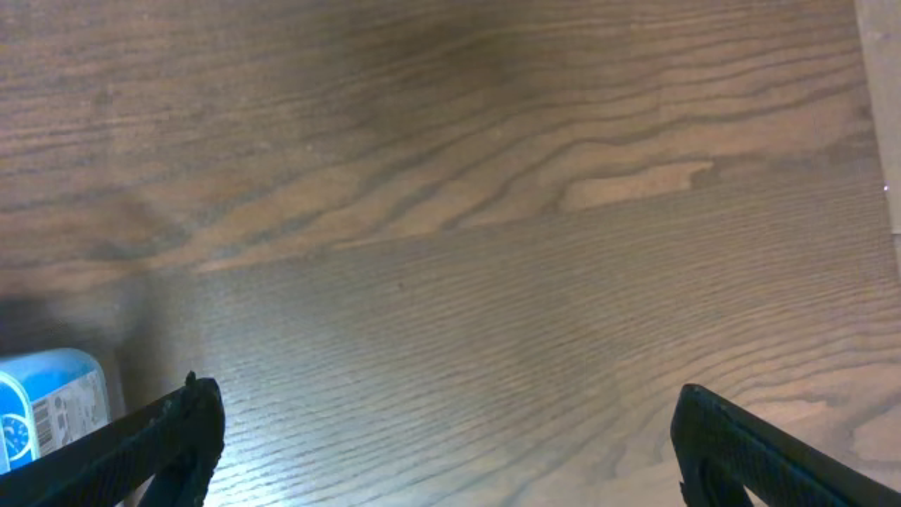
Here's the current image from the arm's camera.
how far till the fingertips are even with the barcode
7.6 centimeters

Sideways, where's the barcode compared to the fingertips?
17.4 centimeters to the left

